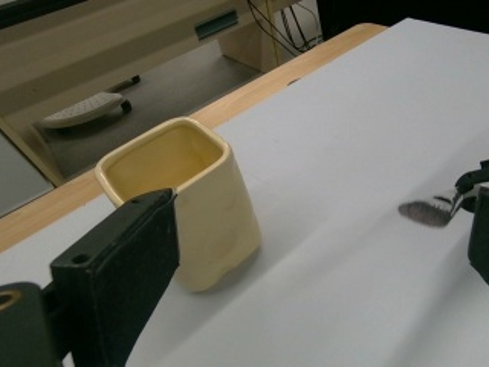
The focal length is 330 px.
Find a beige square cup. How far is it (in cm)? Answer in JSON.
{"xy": [178, 156], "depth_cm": 27.9}
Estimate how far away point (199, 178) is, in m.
0.21
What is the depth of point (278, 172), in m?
0.36
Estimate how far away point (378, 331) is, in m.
0.23
